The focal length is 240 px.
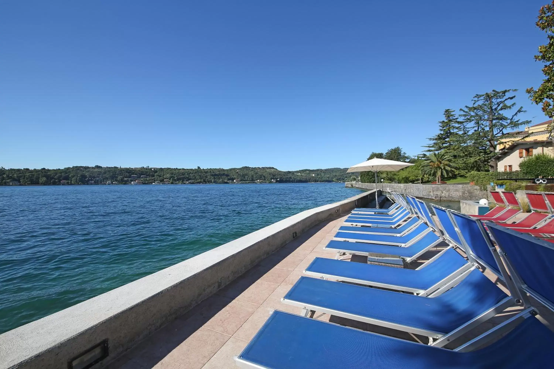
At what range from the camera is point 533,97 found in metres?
11.3

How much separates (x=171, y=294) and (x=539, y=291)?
2883 mm

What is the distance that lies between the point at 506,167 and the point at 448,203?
16.4 m

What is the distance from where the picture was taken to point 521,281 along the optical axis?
159 cm

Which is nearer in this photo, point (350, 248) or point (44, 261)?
point (350, 248)

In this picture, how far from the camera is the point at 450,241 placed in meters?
3.52

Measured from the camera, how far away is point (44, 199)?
4072cm

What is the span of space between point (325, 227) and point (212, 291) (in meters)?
4.52

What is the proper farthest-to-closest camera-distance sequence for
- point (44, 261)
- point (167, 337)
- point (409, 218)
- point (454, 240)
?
1. point (44, 261)
2. point (409, 218)
3. point (454, 240)
4. point (167, 337)

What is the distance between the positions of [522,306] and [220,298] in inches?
109

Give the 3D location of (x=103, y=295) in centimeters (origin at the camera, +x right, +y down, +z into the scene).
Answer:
(-163, 105, 227)

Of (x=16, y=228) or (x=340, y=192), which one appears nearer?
(x=16, y=228)

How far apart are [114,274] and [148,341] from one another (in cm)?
616

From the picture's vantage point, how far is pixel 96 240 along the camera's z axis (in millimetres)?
11789

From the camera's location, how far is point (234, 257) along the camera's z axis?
3.45 m

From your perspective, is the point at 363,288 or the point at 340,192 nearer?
the point at 363,288

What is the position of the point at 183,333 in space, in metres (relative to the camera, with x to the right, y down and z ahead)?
(-0.90, 1.43, 2.31)

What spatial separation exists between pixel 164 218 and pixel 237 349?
18125mm

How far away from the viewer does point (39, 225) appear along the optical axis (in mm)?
16781

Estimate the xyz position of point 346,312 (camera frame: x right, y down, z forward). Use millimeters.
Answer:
(566, 1041, 1962)

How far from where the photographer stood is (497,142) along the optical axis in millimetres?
33625

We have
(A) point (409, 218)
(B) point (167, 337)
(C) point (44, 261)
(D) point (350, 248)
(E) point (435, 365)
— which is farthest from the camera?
(C) point (44, 261)

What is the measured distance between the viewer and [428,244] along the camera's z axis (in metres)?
3.70
